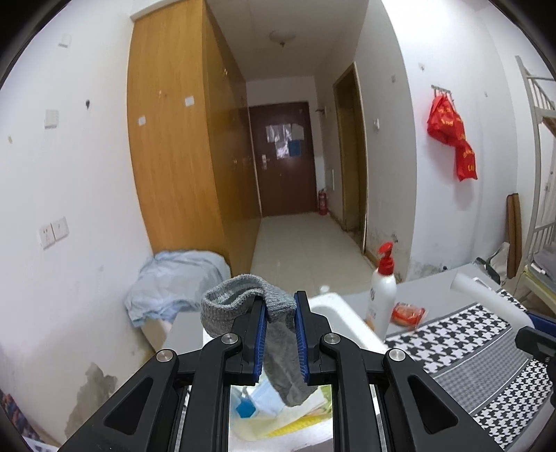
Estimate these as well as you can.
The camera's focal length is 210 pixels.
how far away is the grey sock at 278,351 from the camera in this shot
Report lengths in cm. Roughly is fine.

11 centimeters

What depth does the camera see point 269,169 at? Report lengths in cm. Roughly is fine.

359 centimeters

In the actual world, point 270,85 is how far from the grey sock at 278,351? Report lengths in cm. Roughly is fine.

403 centimeters

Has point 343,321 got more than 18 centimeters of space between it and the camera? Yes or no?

yes

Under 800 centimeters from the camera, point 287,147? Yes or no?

yes

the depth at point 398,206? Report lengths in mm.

1420 millimeters

